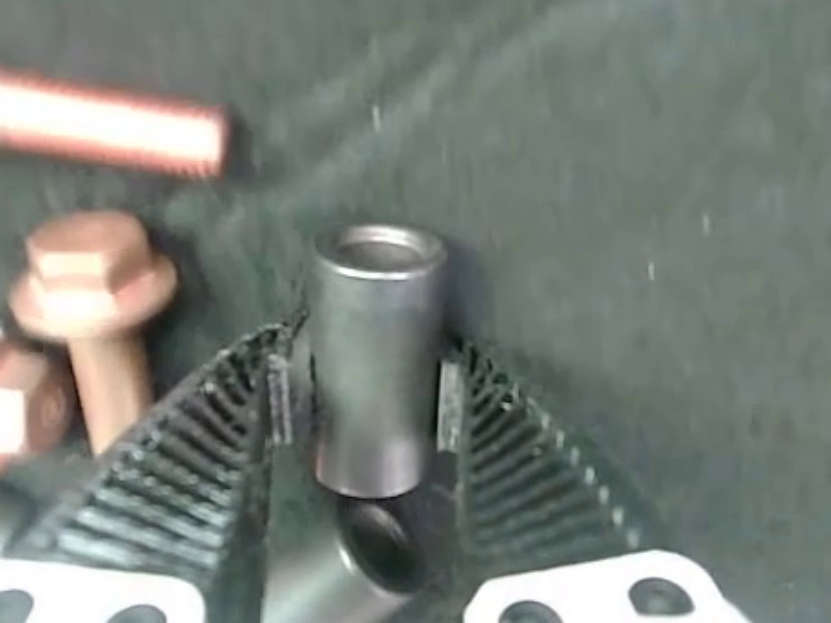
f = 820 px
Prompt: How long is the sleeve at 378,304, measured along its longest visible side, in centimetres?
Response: ~4.4 cm

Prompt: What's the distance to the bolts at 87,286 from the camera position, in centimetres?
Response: ~13.9 cm

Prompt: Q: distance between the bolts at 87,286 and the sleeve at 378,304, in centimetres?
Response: ~5.3 cm

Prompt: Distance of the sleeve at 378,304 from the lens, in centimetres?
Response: ~11.8 cm

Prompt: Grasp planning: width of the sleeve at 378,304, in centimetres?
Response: ~1.9 cm

